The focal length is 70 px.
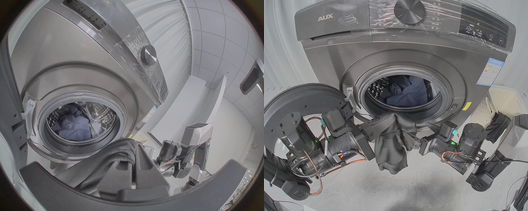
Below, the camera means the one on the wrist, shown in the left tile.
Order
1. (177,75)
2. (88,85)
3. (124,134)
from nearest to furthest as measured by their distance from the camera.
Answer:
(88,85) → (124,134) → (177,75)

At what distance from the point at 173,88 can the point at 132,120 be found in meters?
1.868

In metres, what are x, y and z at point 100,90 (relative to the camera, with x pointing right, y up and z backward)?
(-0.081, 0.040, -0.178)

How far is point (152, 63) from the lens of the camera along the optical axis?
0.181m

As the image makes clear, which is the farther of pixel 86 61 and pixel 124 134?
pixel 124 134

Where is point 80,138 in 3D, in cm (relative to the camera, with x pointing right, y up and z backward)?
(-30.3, -19.8, -34.5)

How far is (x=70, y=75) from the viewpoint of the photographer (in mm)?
115

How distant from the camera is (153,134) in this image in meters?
2.384

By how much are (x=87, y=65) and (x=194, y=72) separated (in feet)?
11.262

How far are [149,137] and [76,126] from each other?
242.1 cm

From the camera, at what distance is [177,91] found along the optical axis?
7.002 feet

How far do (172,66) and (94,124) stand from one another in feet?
5.145

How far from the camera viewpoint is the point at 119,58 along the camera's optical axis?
14.5cm

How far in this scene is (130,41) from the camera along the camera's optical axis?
5.05 inches

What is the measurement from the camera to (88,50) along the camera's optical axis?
101 mm

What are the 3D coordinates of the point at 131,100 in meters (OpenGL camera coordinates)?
(0.000, 0.019, -0.255)

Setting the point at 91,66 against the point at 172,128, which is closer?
the point at 91,66

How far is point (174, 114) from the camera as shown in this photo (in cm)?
223.4

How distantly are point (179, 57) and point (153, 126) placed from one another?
220.9 cm

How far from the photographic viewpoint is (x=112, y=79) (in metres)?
0.177

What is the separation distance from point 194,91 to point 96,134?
10.173ft

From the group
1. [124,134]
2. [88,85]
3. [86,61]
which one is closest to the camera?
[86,61]

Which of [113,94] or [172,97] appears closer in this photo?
[113,94]
